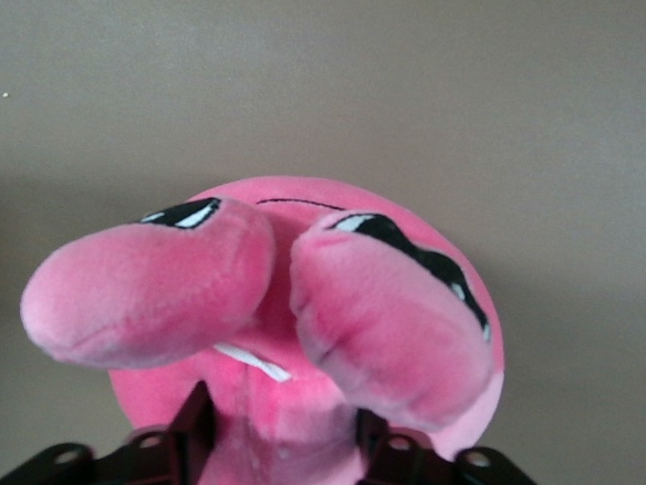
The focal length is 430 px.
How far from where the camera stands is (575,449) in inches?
11.04

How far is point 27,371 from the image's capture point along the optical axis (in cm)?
29.0

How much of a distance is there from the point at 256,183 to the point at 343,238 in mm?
125

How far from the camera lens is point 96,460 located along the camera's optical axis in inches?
4.39

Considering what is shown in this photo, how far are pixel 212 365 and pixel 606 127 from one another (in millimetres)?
247

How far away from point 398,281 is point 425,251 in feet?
0.072

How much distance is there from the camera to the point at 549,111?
245 mm

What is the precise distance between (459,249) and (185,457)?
19.5 cm

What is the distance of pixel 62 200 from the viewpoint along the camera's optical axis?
10.53 inches

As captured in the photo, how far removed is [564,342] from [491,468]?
0.659 ft

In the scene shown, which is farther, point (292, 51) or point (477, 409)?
point (292, 51)

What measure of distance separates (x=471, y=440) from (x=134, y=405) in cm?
15.3

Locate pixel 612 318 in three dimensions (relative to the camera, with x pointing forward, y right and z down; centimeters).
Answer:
(26.4, 17.9, 4.7)

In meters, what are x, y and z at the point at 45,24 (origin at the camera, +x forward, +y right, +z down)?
(0.249, -0.163, -0.128)

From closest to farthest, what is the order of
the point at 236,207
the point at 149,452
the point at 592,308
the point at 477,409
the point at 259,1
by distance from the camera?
the point at 149,452
the point at 236,207
the point at 477,409
the point at 259,1
the point at 592,308

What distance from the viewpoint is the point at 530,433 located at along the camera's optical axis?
0.280 m

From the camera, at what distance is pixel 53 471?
100 millimetres

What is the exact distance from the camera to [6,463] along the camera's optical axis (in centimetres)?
30.4

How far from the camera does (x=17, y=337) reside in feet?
0.938

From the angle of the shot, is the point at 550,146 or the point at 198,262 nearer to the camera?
the point at 198,262

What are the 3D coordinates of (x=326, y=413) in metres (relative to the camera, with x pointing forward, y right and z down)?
(0.143, 0.001, 0.058)

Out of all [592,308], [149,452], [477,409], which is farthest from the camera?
[592,308]

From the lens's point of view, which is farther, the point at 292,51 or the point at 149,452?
the point at 292,51
